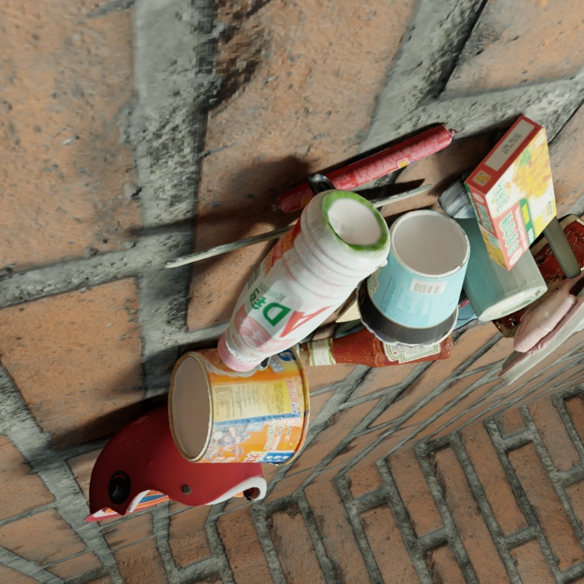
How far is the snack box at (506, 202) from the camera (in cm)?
67.1
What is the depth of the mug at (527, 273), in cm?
78.3
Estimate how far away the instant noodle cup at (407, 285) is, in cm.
74.0
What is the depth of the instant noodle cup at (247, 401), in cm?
83.9
